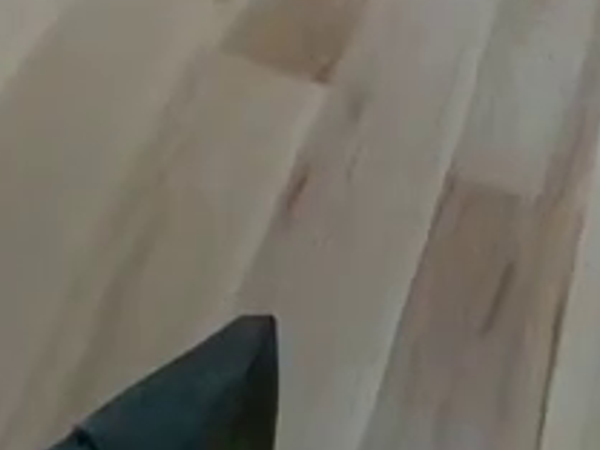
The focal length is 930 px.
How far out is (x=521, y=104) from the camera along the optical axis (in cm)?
29.8

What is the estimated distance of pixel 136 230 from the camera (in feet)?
0.862

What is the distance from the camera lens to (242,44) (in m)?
0.304

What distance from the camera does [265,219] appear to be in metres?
0.268

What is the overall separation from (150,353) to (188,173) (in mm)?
58

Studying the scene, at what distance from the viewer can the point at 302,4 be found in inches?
12.44

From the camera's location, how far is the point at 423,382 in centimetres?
24.3

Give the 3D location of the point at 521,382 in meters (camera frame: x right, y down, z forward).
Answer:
(0.059, 0.042, 0.244)

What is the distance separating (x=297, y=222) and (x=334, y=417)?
0.059 metres

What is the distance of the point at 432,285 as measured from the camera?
25.9cm

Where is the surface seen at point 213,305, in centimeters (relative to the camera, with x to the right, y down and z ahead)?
(-2.2, 2.1, 25.2)

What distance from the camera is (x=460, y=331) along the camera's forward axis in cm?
25.1

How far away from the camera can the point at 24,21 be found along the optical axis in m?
0.302

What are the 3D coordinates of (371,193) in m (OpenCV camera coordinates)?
(0.022, -0.009, 0.275)
